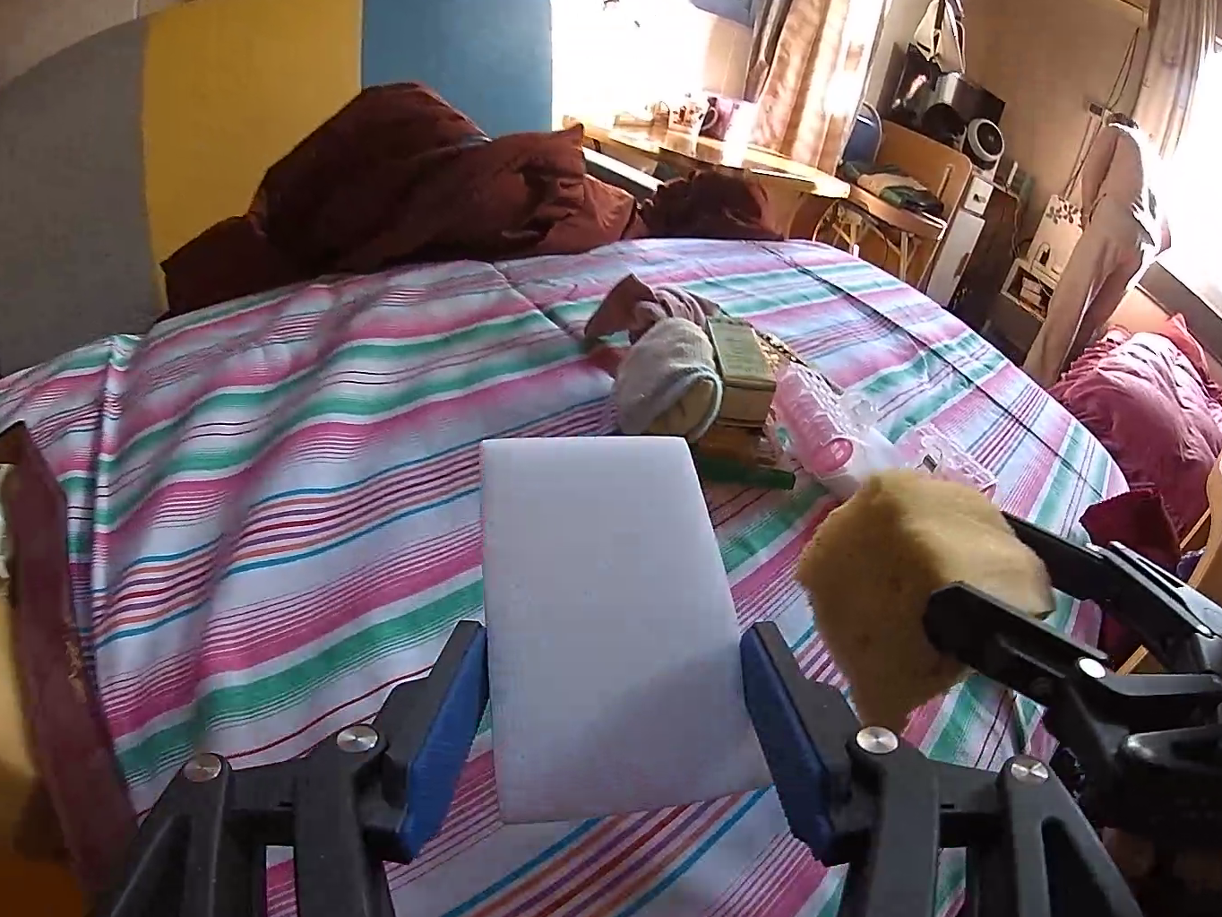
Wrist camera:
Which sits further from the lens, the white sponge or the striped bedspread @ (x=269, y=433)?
The striped bedspread
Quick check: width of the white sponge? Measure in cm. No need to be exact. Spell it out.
Six centimetres
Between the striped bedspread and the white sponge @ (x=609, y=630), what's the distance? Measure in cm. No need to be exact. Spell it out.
Twenty-three centimetres
